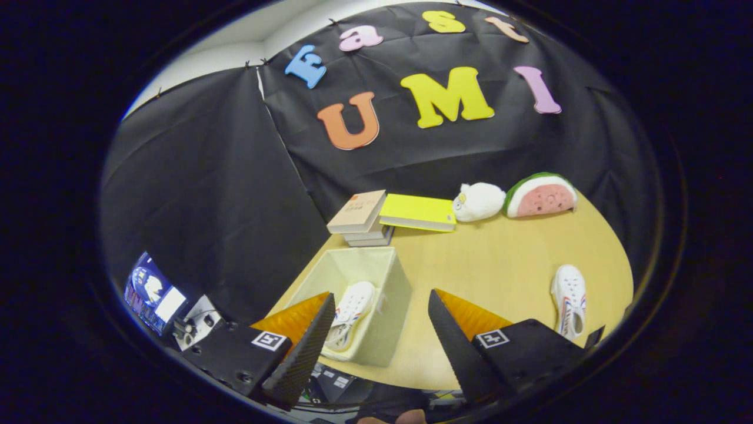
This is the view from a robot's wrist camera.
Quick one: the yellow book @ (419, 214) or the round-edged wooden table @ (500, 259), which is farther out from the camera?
the yellow book
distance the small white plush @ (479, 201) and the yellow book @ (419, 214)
21.9 centimeters
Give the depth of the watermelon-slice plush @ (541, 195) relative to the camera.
44.5 centimeters
